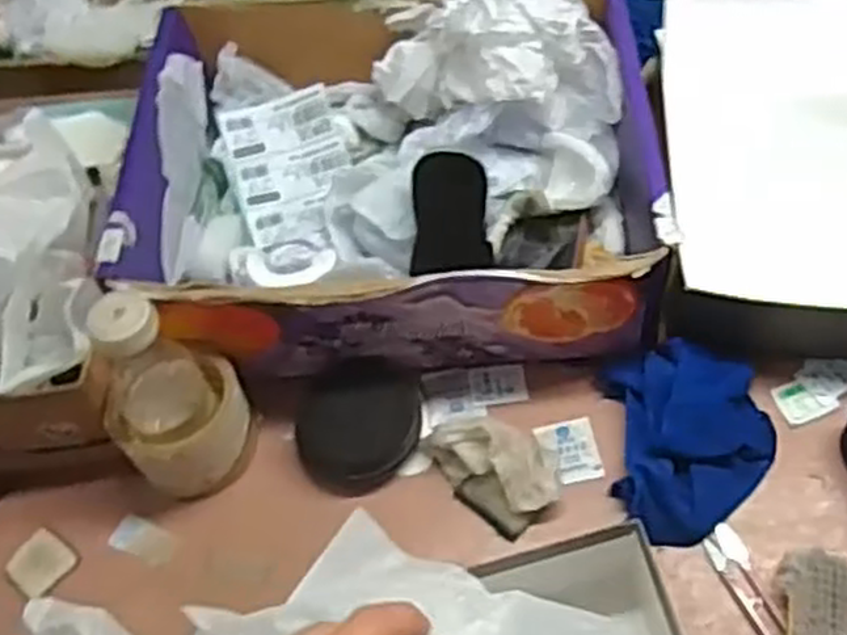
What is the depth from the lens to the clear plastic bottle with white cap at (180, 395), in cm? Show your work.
Opposite edges: (88, 312), (237, 476)
True span parallel to the image plane ≈ 15.3 cm
Apparent span = √((237 - 88)² + (476 - 312)²) = 222 px
Focal length ≈ 960 px
Distance from the camera = focal length × true span / apparent span = 960 × 15.3 / 222 = 66.2 cm
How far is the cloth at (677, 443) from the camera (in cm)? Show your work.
Opposite edges: (680, 340), (680, 547)
True span parallel to the image plane ≈ 15.5 cm
Apparent span = 547 - 340 = 207 px
Distance from the camera = focal length × true span / apparent span = 960 × 15.5 / 207 = 71.9 cm
